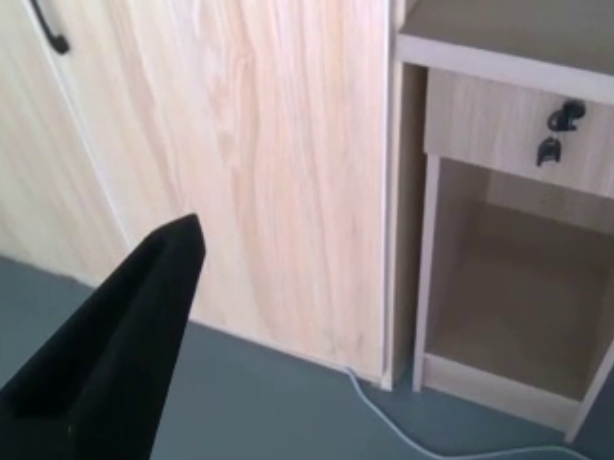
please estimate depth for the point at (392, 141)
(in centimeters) Its depth is about 68.6 centimeters.
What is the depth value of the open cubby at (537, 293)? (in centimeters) 104.4 centimeters or so.
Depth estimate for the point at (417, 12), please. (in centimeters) I'd estimate 62.1 centimeters.
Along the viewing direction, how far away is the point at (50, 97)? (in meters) It's about 0.866 meters away.
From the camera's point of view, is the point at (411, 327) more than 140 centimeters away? nope
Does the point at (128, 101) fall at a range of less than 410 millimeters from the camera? nope
